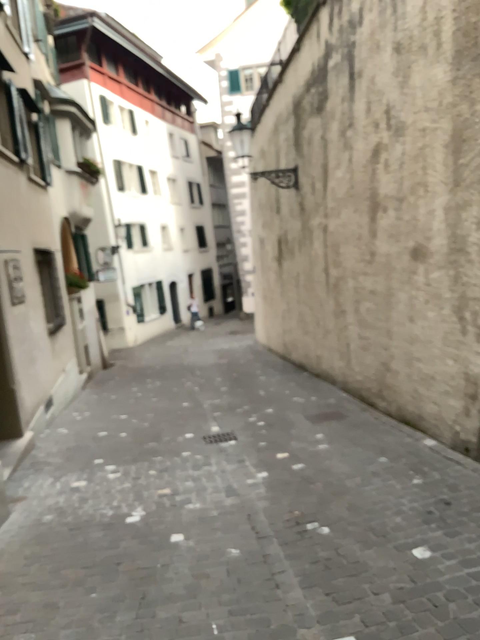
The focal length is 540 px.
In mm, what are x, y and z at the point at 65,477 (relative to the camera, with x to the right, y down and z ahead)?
(-1609, 1458, 4961)

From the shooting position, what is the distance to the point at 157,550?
131 inches

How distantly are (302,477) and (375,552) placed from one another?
4.55 feet

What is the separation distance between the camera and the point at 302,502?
12.6 feet

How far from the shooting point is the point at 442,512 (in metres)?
3.35

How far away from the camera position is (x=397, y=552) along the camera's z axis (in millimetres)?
2951

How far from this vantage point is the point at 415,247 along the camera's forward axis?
4.62 metres

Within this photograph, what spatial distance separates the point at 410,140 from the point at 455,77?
0.64 metres

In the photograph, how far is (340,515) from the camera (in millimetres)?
3531

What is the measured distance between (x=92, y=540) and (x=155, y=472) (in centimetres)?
139

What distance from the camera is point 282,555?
311 centimetres

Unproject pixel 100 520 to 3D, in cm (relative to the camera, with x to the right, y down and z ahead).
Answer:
(-101, 145, 390)

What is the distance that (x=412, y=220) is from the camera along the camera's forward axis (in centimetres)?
461

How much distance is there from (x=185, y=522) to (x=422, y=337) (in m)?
2.49

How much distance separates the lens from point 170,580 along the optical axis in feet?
9.72

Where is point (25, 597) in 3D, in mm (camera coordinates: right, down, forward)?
(-1151, 1489, 2891)
